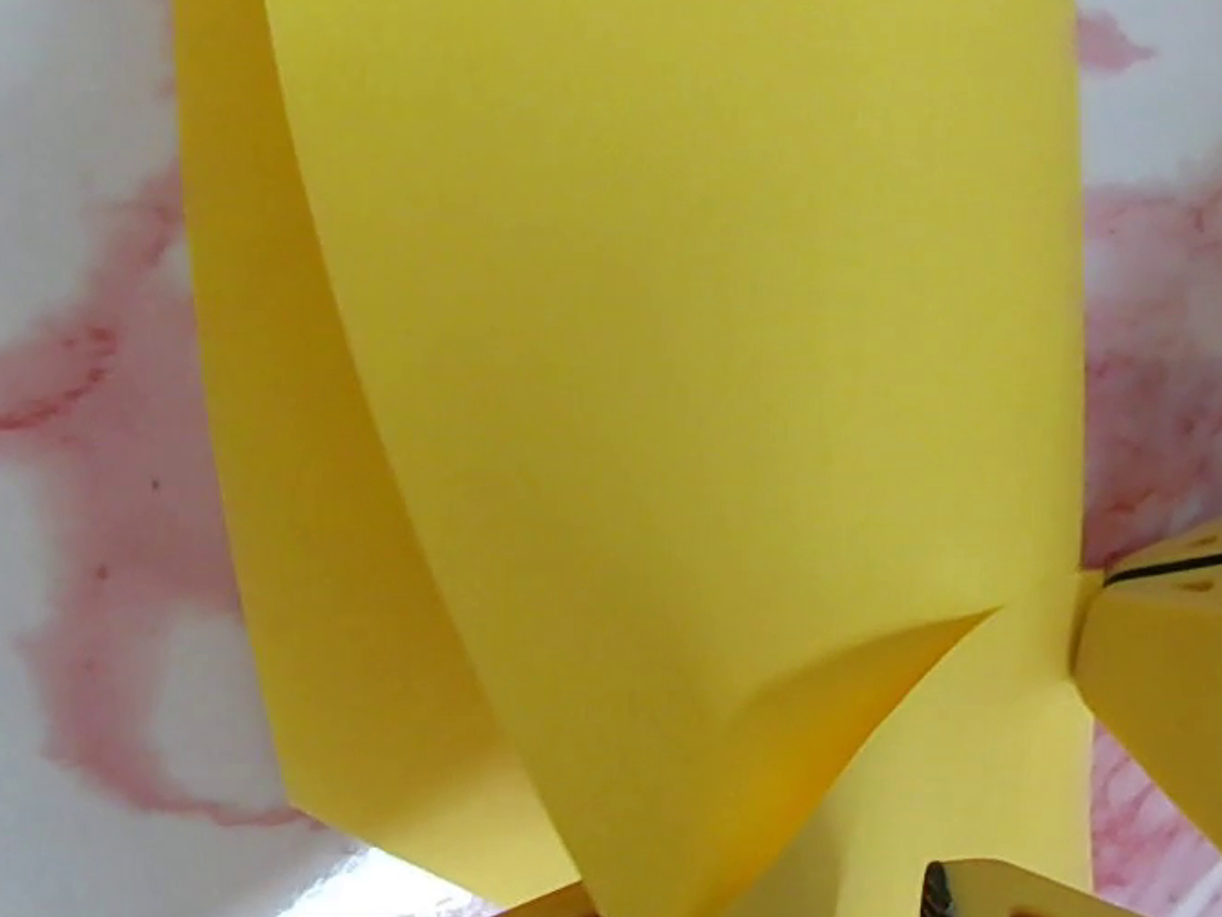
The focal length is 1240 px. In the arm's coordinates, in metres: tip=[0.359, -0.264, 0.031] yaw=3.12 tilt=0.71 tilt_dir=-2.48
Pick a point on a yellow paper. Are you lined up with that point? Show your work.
Yellow paper: pixel (393, 748)
Spot straight below the gripper: (713, 857)
Offset right in the image ≈ -0.020 m
Offset up in the image ≈ 0.006 m
Image right, in the arm's axes = (cos(yaw), sin(yaw)) = (cos(3.12), sin(3.12)) = (-1.000, 0.022)
Image up, in the arm's axes = (-sin(yaw), cos(yaw)) = (-0.022, -1.000)
Move = offset right × image right + offset up × image up = -0.020 × (-1.000, 0.022) + 0.006 × (-0.022, -1.000) = (0.020, -0.006) m
New position = tip + move = (0.359, -0.264) + (0.020, -0.006) = (0.379, -0.270) m
Length of the move = √(0.020² + (-0.006)²) = 0.021 m
Lined up (within 0.02 m)? 0.021 ≥ 0.02, so no
